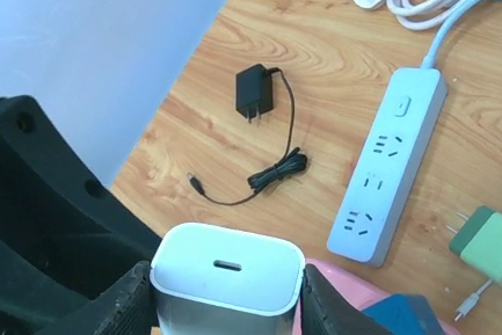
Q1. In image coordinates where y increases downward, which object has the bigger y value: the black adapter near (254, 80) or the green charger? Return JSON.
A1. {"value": "the green charger"}

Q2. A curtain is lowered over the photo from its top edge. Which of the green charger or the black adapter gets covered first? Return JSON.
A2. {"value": "the black adapter"}

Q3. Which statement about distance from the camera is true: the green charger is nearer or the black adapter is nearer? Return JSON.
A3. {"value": "the green charger is nearer"}

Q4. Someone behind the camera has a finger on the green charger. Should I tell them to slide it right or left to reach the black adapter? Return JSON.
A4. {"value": "left"}

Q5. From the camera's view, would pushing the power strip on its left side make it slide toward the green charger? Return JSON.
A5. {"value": "yes"}

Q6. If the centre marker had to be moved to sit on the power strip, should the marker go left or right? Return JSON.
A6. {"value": "right"}

